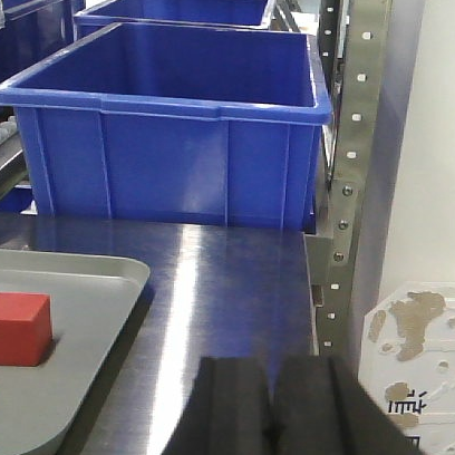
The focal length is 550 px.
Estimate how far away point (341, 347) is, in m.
0.836
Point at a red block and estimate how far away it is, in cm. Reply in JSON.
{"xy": [12, 328], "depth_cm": 34.2}
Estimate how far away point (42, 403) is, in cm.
32.7
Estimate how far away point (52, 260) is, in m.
0.480
